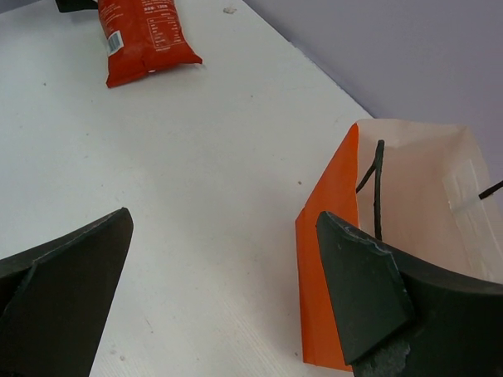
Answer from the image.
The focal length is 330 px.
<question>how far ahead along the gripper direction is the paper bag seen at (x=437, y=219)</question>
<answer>About 10.2 cm.</answer>
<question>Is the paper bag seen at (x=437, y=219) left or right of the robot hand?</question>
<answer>Right.</answer>
